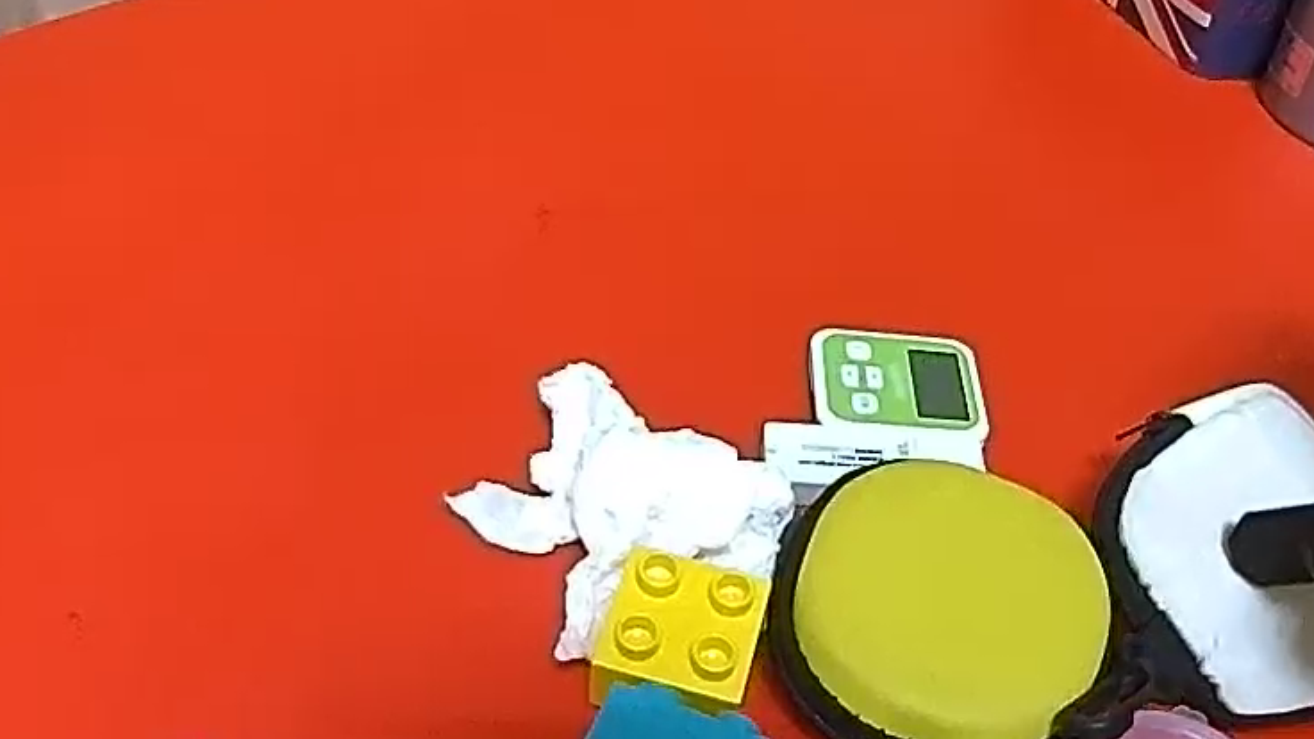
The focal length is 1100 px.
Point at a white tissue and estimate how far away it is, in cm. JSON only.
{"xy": [609, 482], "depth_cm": 25.1}
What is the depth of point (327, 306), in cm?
30.7
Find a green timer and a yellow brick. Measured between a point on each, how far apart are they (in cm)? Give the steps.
Green timer: pixel (918, 386), depth ≈ 29.5 cm
Yellow brick: pixel (679, 627), depth ≈ 22.5 cm
Difference in the image plane ≈ 8.4 cm
Depth difference = 29.5 - 22.5 = 7.0 cm
Distance = √(difference in the image plane² + depth difference²) = √(8.4² + 7.0²) = 10.9 cm
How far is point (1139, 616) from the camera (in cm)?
23.5
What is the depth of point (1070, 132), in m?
0.409
